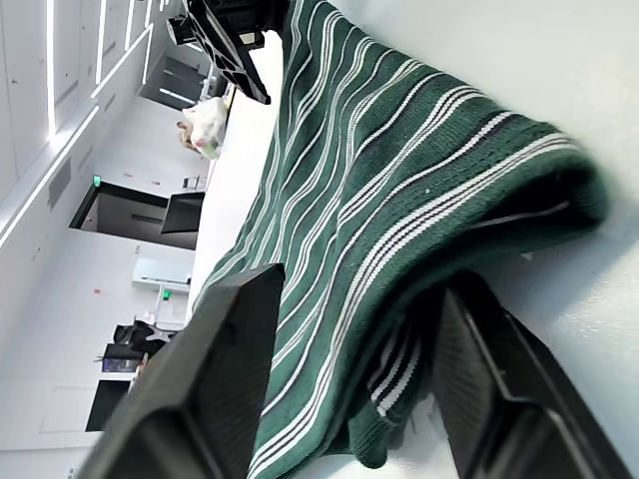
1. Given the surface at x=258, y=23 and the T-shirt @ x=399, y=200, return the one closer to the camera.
The T-shirt @ x=399, y=200
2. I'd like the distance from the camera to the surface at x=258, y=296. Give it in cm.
About 7.6 centimetres
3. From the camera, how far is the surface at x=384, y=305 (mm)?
About 78 millimetres
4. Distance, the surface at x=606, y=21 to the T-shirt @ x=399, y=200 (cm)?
About 7.4 centimetres
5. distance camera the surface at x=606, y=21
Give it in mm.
About 79 millimetres
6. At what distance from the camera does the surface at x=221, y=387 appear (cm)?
About 5.7 centimetres
